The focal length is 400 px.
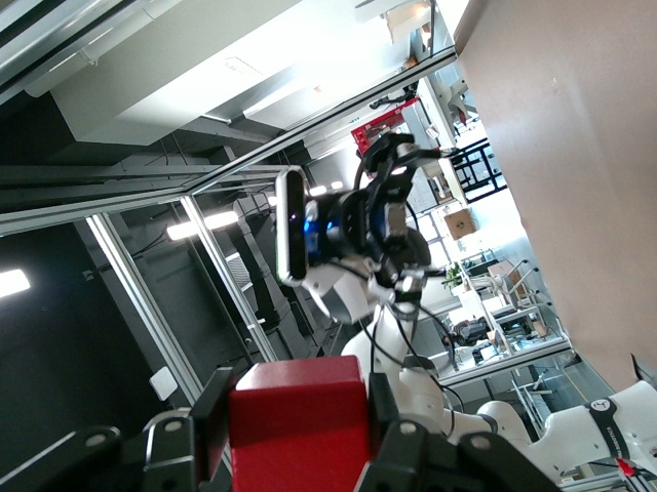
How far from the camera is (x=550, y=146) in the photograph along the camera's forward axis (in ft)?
2.96

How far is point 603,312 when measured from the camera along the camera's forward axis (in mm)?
1013

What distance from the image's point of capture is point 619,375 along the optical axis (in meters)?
1.09

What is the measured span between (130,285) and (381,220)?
984 mm

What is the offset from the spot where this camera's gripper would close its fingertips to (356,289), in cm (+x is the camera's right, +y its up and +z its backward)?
(4.2, 0.8, -32.5)

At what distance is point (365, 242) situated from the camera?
17.20 inches

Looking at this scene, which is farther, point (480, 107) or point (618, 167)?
point (480, 107)

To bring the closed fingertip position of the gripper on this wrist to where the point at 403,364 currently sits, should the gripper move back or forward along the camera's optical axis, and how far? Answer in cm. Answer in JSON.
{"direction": "forward", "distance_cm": 41.5}

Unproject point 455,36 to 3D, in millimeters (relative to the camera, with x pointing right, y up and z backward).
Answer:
(389, 664, -1237)

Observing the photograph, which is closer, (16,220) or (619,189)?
(619,189)

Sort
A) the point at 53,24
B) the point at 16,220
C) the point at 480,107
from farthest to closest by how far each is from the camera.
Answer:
the point at 480,107 → the point at 16,220 → the point at 53,24

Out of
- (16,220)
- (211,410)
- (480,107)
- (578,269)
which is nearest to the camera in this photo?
(211,410)

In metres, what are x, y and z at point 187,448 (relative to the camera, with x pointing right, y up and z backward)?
(-0.038, -0.054, -0.105)

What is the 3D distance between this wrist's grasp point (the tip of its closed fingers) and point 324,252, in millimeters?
288

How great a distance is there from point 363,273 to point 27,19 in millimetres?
400

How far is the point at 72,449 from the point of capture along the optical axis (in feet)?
0.34

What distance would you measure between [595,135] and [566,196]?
0.29 meters

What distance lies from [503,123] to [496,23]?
351 millimetres

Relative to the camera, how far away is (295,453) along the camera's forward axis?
138 mm

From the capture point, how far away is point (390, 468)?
9.1 centimetres

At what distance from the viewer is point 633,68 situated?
51.1cm

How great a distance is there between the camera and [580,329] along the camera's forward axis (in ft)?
4.31

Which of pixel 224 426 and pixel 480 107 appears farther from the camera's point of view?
pixel 480 107

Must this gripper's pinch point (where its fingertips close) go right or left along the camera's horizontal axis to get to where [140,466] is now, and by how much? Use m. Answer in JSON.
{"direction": "left", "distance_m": 0.040}

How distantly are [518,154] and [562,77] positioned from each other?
1.615 ft

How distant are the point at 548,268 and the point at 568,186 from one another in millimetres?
593

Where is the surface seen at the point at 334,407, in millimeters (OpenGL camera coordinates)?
(1, -56, -138)
